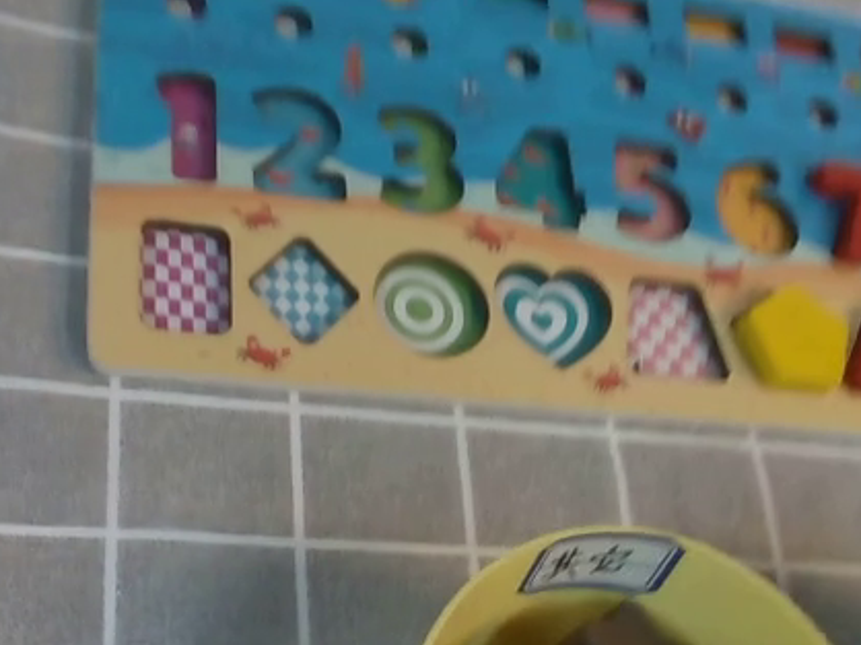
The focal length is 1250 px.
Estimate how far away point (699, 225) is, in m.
0.393
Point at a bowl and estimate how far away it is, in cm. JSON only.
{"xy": [435, 635], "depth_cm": 26.3}
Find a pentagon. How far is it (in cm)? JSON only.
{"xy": [791, 336], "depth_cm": 37.8}
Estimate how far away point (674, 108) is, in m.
0.411
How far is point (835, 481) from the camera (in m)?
0.372
